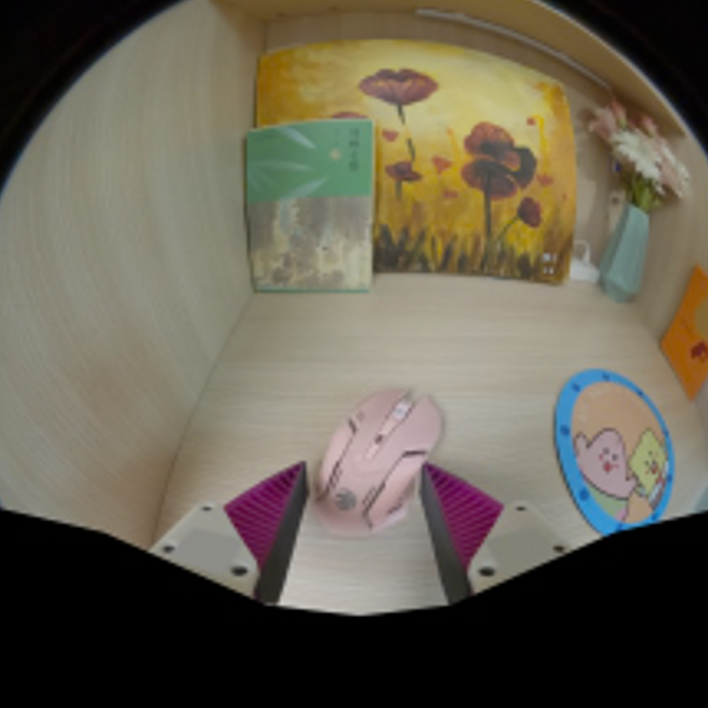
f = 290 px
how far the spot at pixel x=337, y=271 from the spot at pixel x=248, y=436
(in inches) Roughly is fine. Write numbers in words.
Nine inches.
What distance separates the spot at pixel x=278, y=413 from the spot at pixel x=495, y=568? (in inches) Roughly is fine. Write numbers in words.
Nine inches.
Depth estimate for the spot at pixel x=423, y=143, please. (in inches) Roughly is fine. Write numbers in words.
Twelve inches.
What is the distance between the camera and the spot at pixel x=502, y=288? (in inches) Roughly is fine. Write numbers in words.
Fifteen inches.
